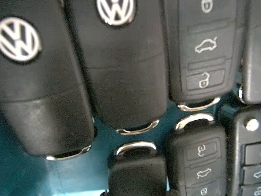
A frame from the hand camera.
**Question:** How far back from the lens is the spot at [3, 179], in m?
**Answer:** Around 0.072 m.

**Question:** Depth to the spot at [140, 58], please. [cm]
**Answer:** Around 6.2 cm.

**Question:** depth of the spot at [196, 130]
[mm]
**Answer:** Around 77 mm.

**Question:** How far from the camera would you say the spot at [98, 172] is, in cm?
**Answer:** Around 9.5 cm.

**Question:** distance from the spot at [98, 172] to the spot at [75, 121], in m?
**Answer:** Around 0.044 m.

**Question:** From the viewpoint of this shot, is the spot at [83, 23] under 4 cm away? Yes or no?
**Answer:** No.

